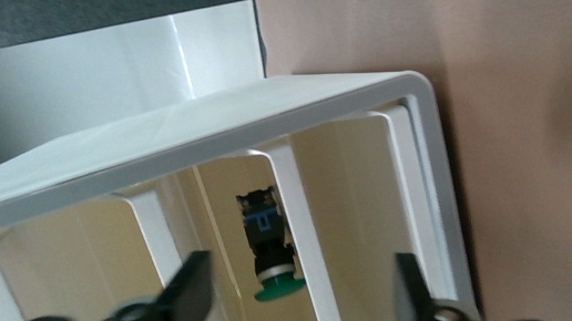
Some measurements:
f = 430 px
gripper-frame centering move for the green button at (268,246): left 3.4cm / down 4.3cm
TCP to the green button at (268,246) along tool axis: 15.3cm
